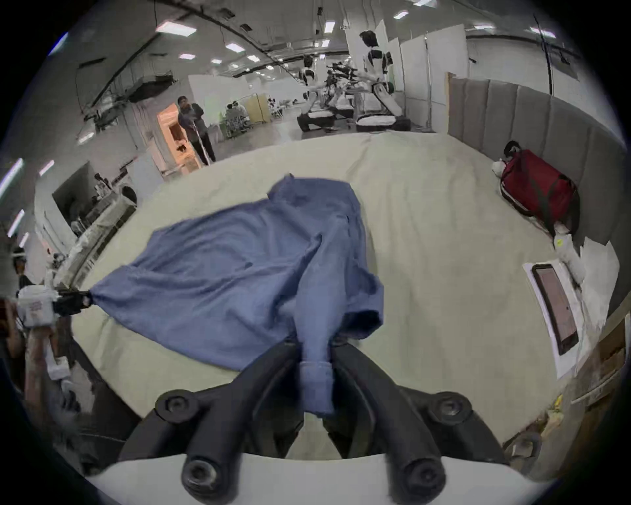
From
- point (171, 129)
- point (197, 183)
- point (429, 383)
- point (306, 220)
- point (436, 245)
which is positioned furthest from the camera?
point (171, 129)

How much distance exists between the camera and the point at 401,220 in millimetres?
308

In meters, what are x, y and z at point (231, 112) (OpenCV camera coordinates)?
(-2.934, -4.892, 4.867)

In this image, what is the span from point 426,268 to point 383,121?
2.337 metres

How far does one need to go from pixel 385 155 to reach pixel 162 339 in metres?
0.740

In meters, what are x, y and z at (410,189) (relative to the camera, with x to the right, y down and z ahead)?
(0.214, -0.142, 0.372)

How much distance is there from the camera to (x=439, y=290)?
0.682ft

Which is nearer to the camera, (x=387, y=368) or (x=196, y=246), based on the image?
(x=387, y=368)

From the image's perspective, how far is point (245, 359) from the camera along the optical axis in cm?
18.3

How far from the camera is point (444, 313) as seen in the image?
0.609 feet

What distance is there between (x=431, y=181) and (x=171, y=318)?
0.617m

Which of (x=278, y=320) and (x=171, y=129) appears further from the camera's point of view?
(x=171, y=129)

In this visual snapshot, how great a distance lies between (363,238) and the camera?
0.280m

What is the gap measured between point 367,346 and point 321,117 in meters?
3.793

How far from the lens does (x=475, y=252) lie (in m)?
0.230

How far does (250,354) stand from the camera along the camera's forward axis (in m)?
0.184

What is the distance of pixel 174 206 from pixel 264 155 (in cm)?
46.9

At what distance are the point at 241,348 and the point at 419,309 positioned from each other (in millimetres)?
221

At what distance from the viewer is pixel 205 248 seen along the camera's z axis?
13.60 inches

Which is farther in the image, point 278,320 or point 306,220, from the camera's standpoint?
point 306,220

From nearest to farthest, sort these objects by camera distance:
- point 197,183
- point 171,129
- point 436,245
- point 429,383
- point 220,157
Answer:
point 429,383
point 436,245
point 197,183
point 220,157
point 171,129

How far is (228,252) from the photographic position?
31.8 centimetres

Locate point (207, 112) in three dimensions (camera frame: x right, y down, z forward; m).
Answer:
(-3.914, -5.063, 4.712)
